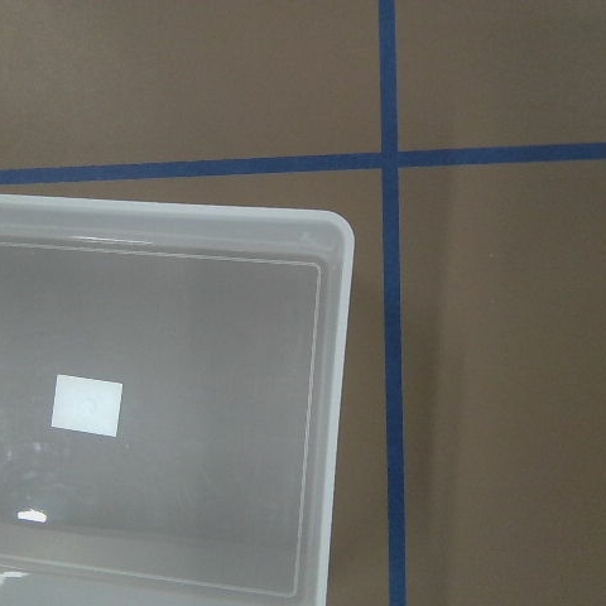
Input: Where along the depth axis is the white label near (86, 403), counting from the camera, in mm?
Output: Its depth is about 387 mm.
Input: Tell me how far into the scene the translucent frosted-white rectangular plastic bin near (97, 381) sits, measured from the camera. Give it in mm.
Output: It's roughly 386 mm from the lens.
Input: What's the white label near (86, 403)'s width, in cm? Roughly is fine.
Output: Best guess: 4 cm.
